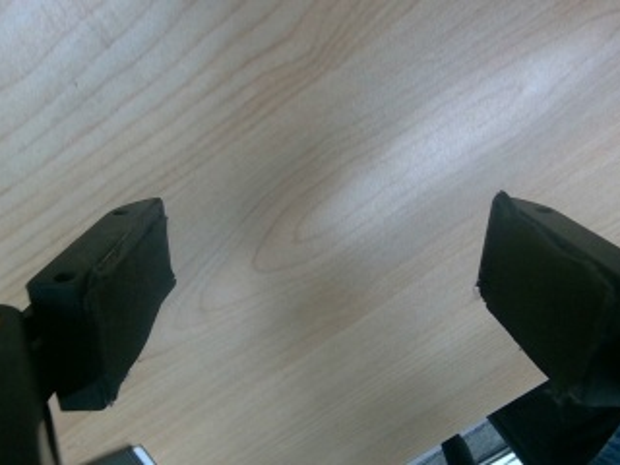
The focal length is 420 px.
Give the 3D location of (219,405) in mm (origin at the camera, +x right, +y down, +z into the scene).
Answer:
(-43, 82, 197)

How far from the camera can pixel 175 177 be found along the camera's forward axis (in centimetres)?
16.5

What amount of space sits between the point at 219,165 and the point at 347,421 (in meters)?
0.135

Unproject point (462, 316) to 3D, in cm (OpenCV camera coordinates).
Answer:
(6.8, 3.8, 19.1)

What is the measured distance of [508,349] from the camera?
197 millimetres

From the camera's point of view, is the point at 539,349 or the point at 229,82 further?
the point at 229,82

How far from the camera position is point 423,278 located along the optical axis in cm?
18.4

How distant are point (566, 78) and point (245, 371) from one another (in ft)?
0.590

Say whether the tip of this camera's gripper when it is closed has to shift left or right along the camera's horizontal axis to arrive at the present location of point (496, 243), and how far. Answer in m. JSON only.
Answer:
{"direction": "right", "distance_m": 0.043}

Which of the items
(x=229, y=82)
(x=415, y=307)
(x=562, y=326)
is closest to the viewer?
(x=562, y=326)

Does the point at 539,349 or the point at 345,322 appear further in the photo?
the point at 345,322

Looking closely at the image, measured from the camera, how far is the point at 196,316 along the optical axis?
0.183m

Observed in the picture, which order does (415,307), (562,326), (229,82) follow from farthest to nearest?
(415,307) > (229,82) > (562,326)

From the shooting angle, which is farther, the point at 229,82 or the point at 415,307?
the point at 415,307

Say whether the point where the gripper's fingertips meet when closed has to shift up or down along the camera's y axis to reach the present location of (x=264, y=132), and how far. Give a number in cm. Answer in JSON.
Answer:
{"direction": "up", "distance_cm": 3.4}

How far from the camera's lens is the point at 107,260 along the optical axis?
7.7 cm

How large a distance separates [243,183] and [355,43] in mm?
67

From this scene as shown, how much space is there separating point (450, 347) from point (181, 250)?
0.128 m

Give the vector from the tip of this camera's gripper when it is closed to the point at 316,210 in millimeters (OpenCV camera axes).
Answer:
(1, -5, 64)

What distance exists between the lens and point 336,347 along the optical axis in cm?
19.1

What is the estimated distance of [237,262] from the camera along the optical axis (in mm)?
177

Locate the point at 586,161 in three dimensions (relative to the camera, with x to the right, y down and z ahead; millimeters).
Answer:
(112, -29, 173)

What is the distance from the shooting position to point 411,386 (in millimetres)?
200

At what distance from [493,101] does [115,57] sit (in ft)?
0.469

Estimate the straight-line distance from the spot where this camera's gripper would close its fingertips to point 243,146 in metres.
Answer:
0.068

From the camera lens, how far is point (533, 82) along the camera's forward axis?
16.2 cm

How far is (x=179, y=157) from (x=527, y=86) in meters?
0.137
